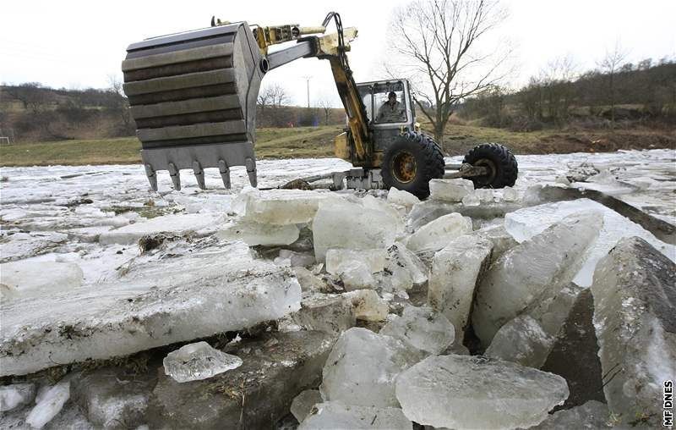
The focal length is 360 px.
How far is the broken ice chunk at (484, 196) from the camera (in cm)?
344.3
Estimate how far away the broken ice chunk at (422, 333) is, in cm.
103.4
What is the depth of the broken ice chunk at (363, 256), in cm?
173.8
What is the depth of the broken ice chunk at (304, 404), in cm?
88.9
